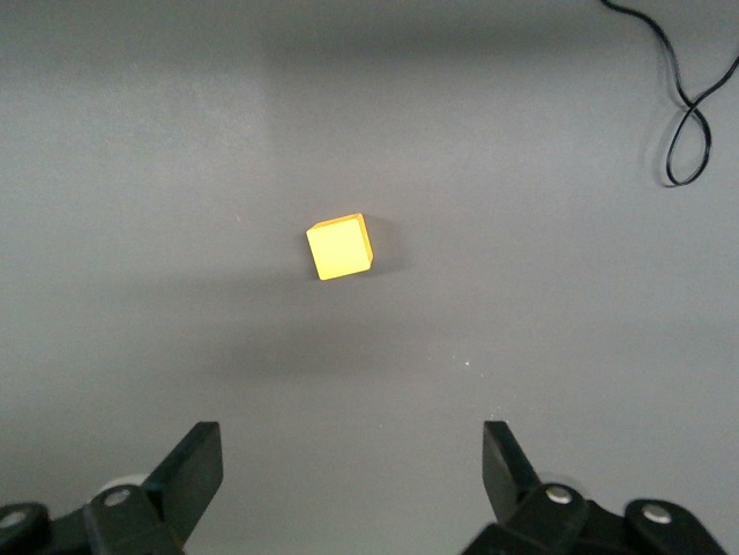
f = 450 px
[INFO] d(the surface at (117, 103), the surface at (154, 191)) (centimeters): 9.2
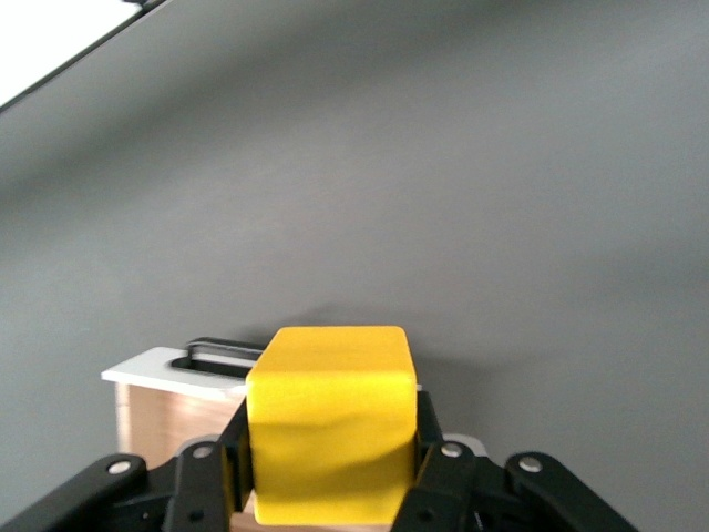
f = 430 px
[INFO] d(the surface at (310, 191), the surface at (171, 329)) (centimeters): 29.8
